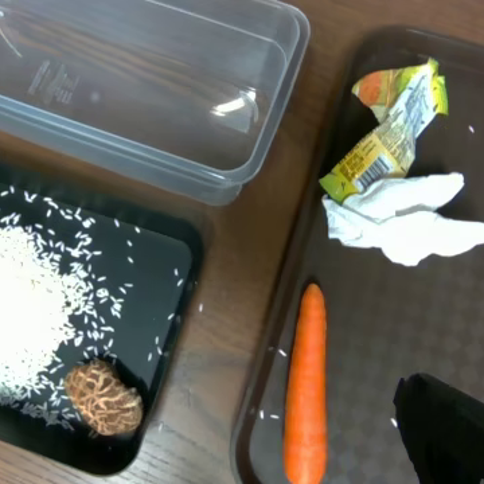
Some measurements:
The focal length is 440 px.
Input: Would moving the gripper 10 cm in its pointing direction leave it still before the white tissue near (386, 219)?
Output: Yes
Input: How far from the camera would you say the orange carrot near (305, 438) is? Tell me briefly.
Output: Roughly 30.2 cm.
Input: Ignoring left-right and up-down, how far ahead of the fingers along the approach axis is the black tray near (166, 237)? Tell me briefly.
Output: Around 25.4 cm forward.
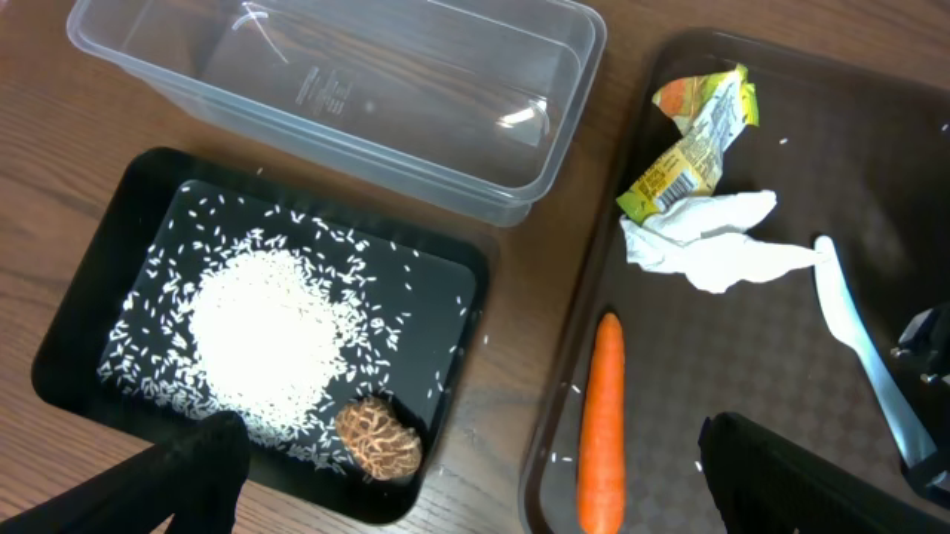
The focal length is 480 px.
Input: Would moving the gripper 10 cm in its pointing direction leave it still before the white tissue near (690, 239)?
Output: Yes
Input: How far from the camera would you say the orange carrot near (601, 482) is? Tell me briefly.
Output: Roughly 30.2 cm.
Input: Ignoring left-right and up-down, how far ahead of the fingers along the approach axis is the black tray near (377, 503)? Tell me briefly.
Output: Around 14.7 cm forward.
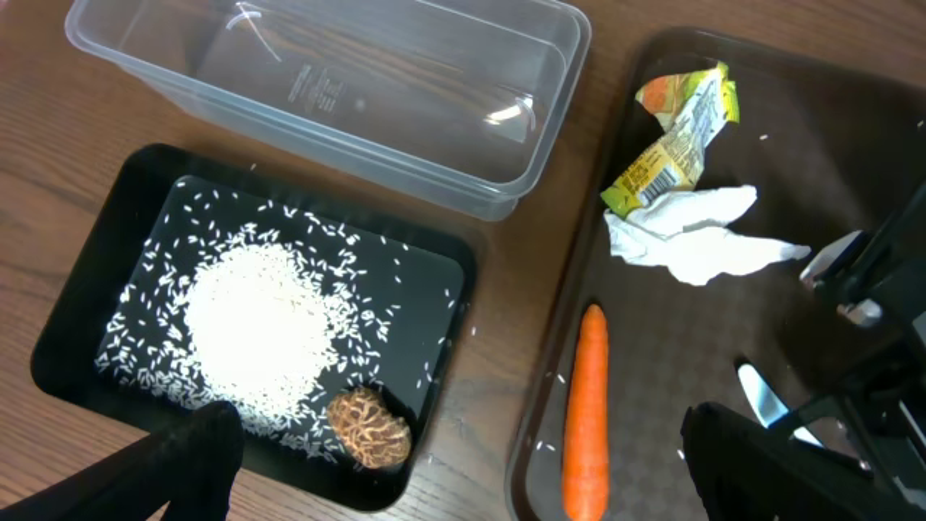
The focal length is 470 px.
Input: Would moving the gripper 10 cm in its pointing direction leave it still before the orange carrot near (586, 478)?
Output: Yes
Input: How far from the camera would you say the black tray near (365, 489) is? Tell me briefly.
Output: Roughly 32.1 cm.
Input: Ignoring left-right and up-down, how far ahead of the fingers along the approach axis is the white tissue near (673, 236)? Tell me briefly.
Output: Around 23.0 cm forward.
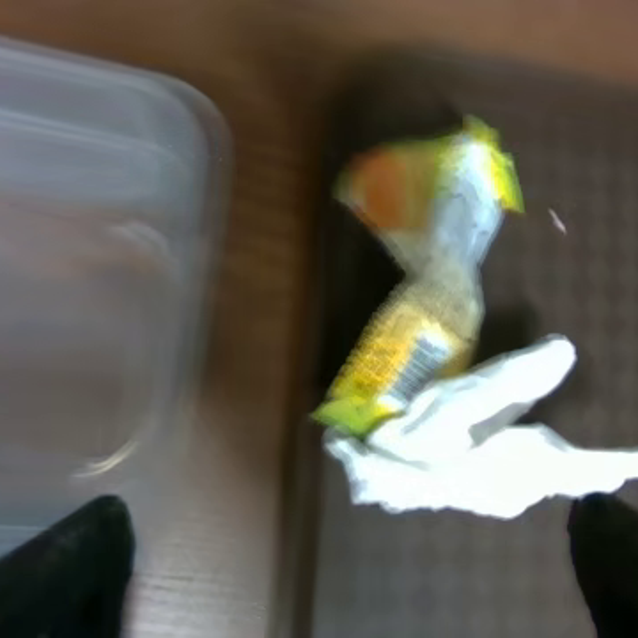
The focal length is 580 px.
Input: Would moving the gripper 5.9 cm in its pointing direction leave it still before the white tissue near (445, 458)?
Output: Yes
